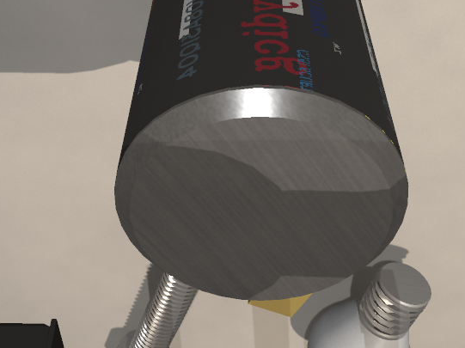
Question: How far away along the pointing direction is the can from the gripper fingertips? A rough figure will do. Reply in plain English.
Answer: The approach-axis offset between the TCP and the can is 35 millimetres.

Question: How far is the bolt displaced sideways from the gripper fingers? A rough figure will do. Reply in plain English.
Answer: The TCP must translate sideways to align with the bolt, by 32 millimetres to the left.

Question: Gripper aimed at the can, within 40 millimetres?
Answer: Yes.

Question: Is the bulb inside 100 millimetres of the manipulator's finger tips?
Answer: No.

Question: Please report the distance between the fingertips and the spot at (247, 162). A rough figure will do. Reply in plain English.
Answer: The distance from the fingertips to the spot at (247, 162) is 37 millimetres.

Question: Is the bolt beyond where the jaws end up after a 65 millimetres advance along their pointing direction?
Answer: Yes.

